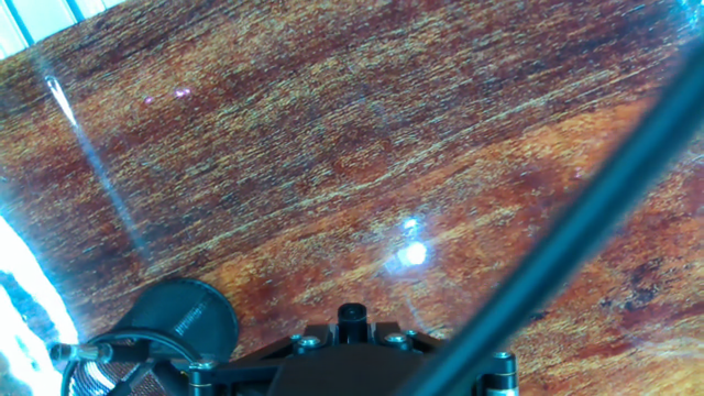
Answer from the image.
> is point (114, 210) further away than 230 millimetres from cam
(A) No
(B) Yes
(B)
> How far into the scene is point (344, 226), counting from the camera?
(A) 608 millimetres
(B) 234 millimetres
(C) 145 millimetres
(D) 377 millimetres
(D)
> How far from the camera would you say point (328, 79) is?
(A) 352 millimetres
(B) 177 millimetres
(A)
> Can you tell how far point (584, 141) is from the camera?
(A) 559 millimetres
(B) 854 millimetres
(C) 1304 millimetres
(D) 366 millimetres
(D)
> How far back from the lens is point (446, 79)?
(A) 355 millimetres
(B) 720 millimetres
(A)
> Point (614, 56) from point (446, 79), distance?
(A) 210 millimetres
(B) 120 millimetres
(B)
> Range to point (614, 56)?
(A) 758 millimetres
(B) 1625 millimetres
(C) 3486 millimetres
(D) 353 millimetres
(D)
